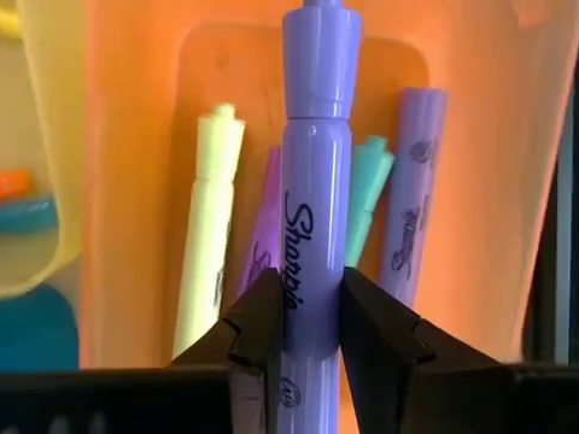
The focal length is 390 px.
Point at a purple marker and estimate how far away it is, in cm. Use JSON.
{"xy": [322, 25], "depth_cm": 8.0}
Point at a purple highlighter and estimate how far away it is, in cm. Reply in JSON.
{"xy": [265, 236], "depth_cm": 16.1}
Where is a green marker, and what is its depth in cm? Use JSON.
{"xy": [373, 158], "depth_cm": 15.4}
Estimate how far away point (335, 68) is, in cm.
8.3
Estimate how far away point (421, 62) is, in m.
0.16
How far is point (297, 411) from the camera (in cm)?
9.5
